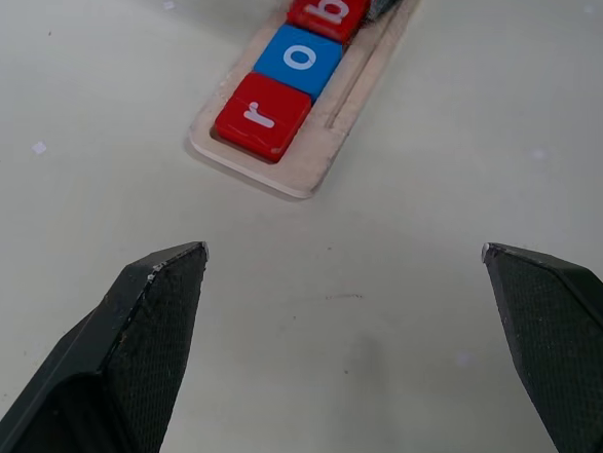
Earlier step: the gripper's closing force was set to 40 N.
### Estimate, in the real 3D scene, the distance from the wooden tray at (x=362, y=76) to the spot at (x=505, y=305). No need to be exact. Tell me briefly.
Somewhere around 122 mm.

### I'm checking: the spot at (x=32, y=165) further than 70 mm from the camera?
yes

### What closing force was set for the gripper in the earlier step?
The closing force was set to 40 N.

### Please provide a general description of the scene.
A light wooden tray holding red and blue tiles with white lowercase letters lies on a pale, lightly marked surface. Two dark, textured gripper fingers extend into view from the lower left and lower right. Part of a dark grey object is visible at the top edge beside the tiles.

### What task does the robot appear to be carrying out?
Arranging letter tiles, apparently to spell a word

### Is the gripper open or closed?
The gripper is open.

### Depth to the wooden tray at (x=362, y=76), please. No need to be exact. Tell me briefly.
The wooden tray at (x=362, y=76) sits about 177 mm away.

